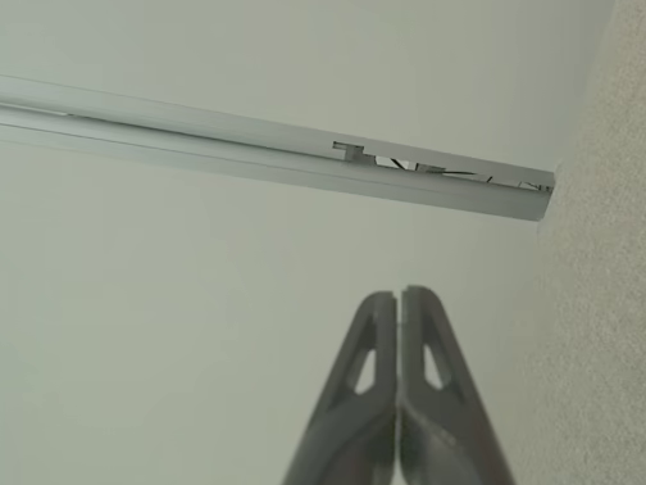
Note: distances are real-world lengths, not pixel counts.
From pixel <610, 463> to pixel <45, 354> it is 77.3 cm.
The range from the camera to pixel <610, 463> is 25.4 cm.
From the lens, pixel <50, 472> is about 94.1 cm away.
